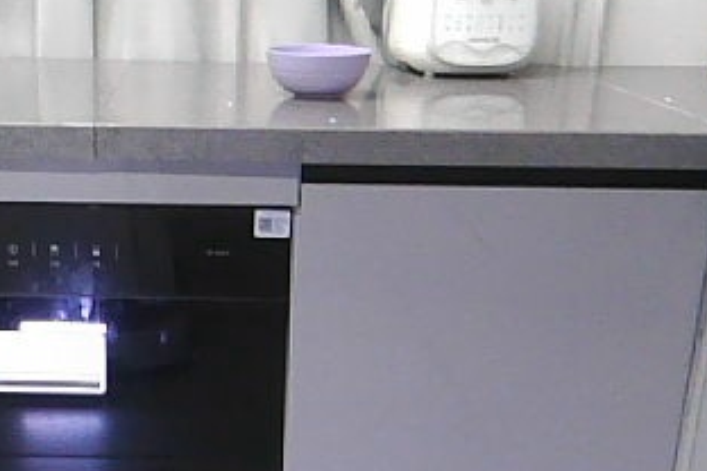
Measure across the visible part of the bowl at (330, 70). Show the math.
Physical size ≈ 11.1 cm
Edges: (273, 70), (363, 70)
Size in the image = 363 - 273 = 90 px
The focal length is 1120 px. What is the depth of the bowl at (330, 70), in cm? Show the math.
Depth = focal length * physical size / size in the image = 1120 * 11.1 / 90 = 138.1 cm
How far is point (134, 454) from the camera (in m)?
1.355
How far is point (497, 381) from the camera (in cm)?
132.3
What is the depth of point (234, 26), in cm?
180.9
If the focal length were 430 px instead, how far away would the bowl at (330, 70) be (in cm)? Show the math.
Depth = focal length * physical size / size in the image = 430 * 11.1 / 90 = 53.0 cm
